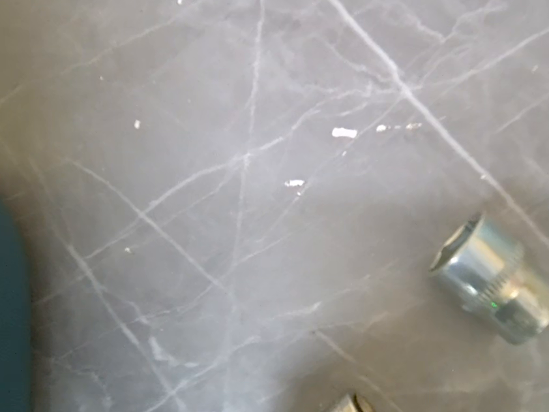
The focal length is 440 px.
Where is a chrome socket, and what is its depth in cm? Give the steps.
Location: (482, 267)
Opposite edges: (469, 311), (526, 254)
Size in pixels = √((526 - 469)² + (311 - 254)²) = 81 px
Actual size ≈ 1.6 cm
Distance = focal length · actual size / size in pixels = 440 · 1.6 / 81 = 8.7 cm
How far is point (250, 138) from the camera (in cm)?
11.7
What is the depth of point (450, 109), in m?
0.110
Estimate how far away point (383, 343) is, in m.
0.107
